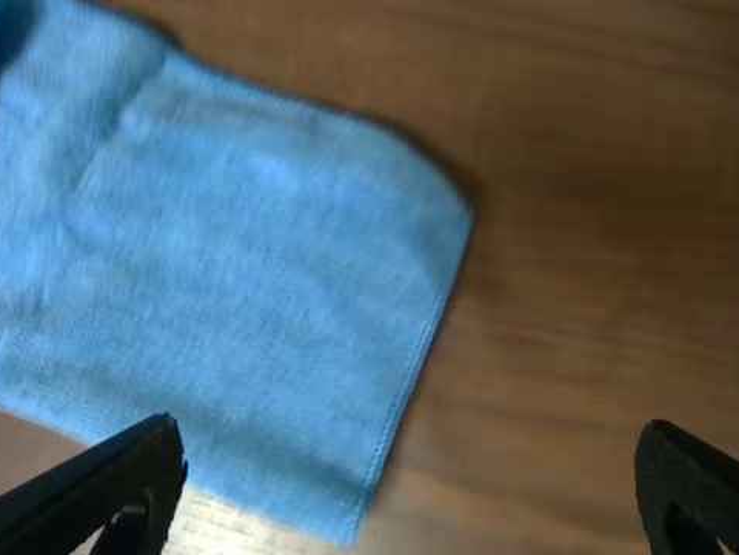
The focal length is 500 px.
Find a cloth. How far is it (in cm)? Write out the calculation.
Position in the image: (190, 238)
Edge pixels: (72, 434), (216, 74)
Apparent size = √((216 - 72)² + (434 - 74)²) = 388 px
Physical size ≈ 15.8 cm
Depth = focal length × physical size / apparent size = 500 × 15.8 / 388 = 20.4 cm
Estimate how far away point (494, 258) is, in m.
0.194
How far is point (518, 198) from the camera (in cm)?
19.5
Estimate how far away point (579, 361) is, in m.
0.189
